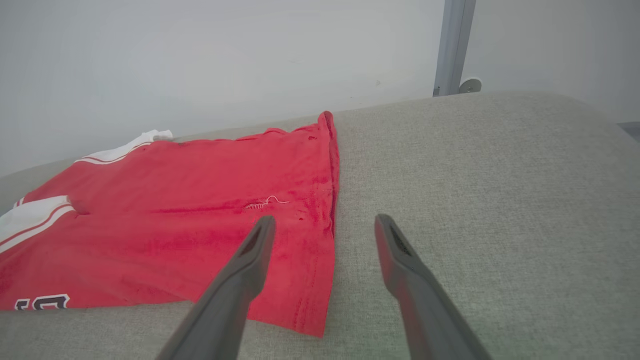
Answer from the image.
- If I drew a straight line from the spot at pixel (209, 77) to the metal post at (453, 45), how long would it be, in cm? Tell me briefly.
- Approximately 46.9 cm.
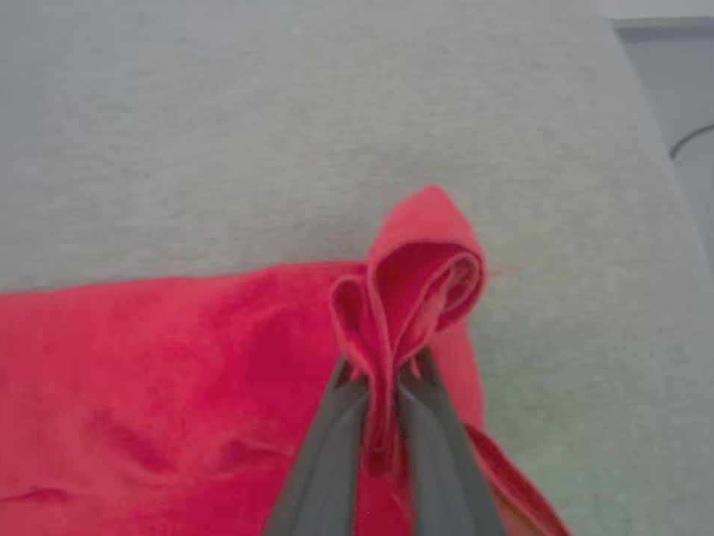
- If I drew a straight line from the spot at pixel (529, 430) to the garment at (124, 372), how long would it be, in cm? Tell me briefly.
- Approximately 17.8 cm.
